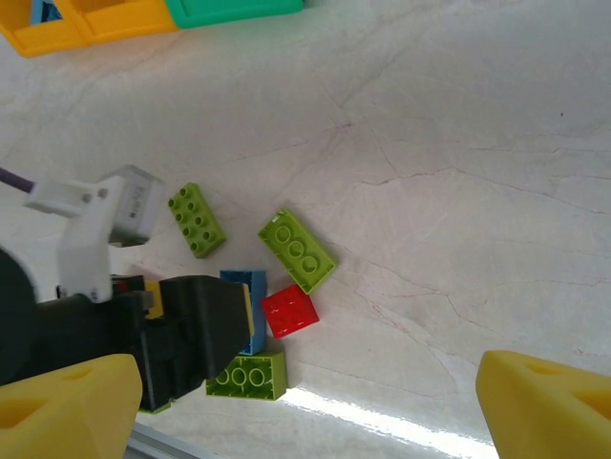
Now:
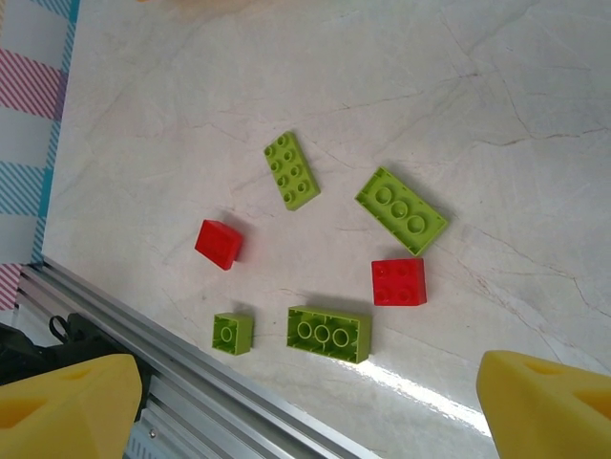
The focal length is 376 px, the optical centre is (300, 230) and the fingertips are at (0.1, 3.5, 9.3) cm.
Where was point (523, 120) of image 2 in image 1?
[391, 162]
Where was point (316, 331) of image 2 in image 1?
[233, 375]
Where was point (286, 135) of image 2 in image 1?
[189, 186]
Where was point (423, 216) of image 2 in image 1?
[314, 256]
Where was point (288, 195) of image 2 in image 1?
[195, 244]
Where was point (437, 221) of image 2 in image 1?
[325, 261]
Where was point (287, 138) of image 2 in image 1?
[190, 189]
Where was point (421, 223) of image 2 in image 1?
[314, 262]
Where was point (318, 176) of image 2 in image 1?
[222, 223]
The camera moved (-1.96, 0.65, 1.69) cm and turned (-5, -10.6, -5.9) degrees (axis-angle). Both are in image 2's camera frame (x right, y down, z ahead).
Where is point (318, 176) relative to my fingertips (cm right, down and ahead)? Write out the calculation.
Same point in image 1: (222, 223)
Lens distortion: small
Without the rotation = (222, 223) rotated by (5, 10.6, 5.9) degrees = (295, 186)
Disparity in x = 295 - 318 = -23 px
Pixels from centre = 295 - 300 = -5 px
Depth = (focal length × move right - pixels from centre × move ahead) / disparity = (376 × (-1.96) - (-5) × 1.69) / (-23) = (-736.96 - (-8.45)) / (-23) = -728.51 / (-23) = 31.7 cm
Right of the camera = (x - centre x) × depth / focal length = (318 - 300) × 31.7 / 376 = 1.5 cm
Down from the camera = (y - centre y) × depth / focal length = (176 - 230) × 31.7 / 376 = -4.6 cm
Offset = (right, down, depth) - fingertips = (1.5, -4.6, 31.7) - (0.1, 3.5, 9.3) = (1.4, -8.1, 22.4) cm
Between the fingers? no
